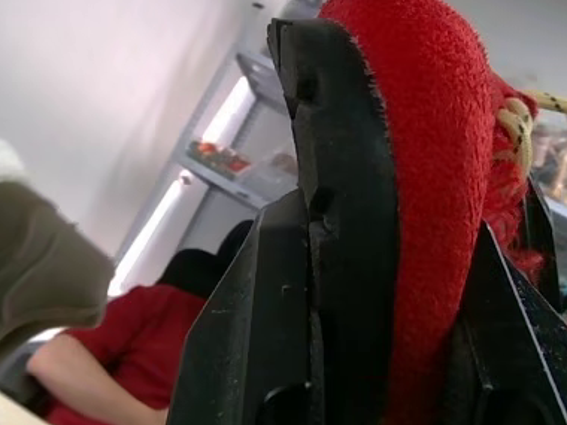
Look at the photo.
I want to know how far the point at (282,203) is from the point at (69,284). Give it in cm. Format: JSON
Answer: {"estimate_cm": 17.4}
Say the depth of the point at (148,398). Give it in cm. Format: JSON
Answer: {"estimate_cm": 106.1}
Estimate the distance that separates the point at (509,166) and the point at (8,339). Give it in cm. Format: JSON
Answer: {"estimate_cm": 20.6}
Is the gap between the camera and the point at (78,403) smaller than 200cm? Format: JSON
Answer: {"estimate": true}
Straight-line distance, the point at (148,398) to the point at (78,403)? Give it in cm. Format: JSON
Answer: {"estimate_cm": 12.2}
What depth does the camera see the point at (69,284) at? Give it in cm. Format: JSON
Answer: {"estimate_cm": 23.6}
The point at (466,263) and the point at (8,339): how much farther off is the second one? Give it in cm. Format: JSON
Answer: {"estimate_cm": 16.7}
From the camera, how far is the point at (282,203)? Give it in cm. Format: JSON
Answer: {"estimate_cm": 8.5}
